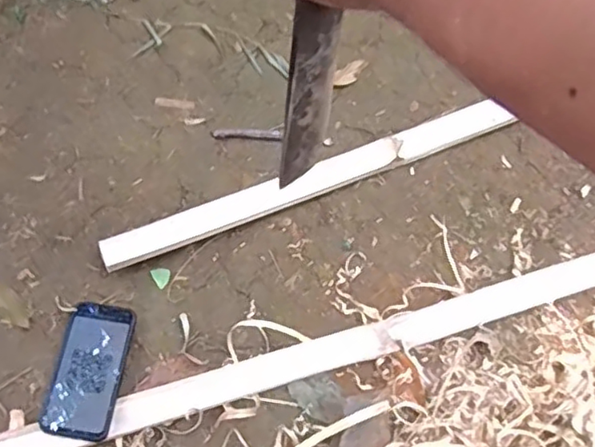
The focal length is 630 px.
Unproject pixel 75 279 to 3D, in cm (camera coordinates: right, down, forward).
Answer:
(-28.2, 7.2, 76.6)

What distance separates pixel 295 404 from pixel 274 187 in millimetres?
283

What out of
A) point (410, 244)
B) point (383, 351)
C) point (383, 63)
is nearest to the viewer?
point (383, 351)

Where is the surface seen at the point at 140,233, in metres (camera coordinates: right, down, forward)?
(-0.201, 0.013, 0.778)

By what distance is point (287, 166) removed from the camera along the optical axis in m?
0.516

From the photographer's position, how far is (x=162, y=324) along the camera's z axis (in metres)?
0.758

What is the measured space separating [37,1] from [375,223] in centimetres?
62.1

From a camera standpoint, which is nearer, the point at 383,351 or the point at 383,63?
the point at 383,351

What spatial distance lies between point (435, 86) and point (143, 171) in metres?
0.456

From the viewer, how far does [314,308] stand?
79.7 cm

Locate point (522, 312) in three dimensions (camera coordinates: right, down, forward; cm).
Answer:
(27.7, 11.2, 82.3)

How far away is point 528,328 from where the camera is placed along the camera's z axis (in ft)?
2.679

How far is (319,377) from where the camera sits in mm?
756

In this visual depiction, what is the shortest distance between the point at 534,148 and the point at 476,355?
0.328m

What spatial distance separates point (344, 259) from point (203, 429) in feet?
0.916

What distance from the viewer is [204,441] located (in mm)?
708

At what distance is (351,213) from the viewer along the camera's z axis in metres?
0.858

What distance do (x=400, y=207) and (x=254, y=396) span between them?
0.324 metres

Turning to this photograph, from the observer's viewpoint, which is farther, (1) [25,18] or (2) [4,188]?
(1) [25,18]

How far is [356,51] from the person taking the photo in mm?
972

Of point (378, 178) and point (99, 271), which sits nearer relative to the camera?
point (99, 271)

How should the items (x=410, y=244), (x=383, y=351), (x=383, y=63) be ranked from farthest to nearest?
(x=383, y=63) → (x=410, y=244) → (x=383, y=351)

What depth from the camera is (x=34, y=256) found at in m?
0.770
